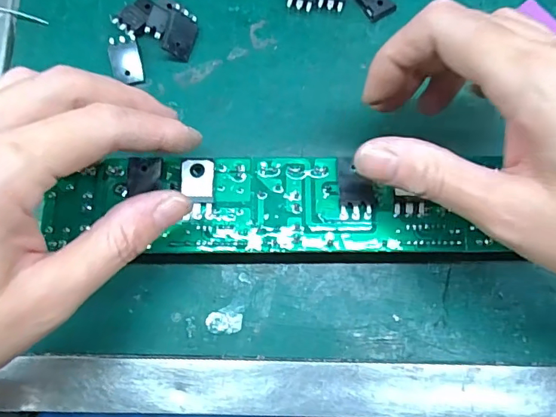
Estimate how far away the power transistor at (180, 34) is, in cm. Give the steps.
Opposite edges: (184, 12), (175, 59)
Real span ≈ 2.6 cm
Span in the image = sqrt((184 - 175)^2 + (59 - 12)^2) = 48 px
Focal length ≈ 480 px
Depth = focal length * real span / span in the image = 480 * 2.6 / 48 = 26.0 cm
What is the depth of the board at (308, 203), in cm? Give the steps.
Opposite edges: (42, 233), (487, 236)
Real span ≈ 20.0 cm
Span in the image = sqrt((487 - 42)^2 + (236 - 233)^2) = 445 px
Depth = focal length * real span / span in the image = 480 * 20.0 / 445 = 21.6 cm
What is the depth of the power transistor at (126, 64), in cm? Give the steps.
Opposite edges: (124, 39), (133, 85)
Real span ≈ 2.5 cm
Span in the image = sqrt((133 - 124)^2 + (85 - 39)^2) = 47 px
Depth = focal length * real span / span in the image = 480 * 2.5 / 47 = 25.5 cm
